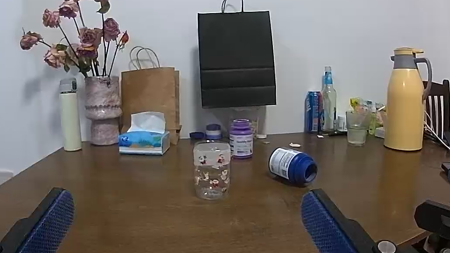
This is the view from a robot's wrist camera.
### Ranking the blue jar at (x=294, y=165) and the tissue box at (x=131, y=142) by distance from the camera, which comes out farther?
The tissue box is further away.

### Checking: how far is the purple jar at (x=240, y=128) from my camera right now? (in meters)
That's 0.691 meters.

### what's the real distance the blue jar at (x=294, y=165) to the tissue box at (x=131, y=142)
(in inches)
They're about 18.2 inches apart.

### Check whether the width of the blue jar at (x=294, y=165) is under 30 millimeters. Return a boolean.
false

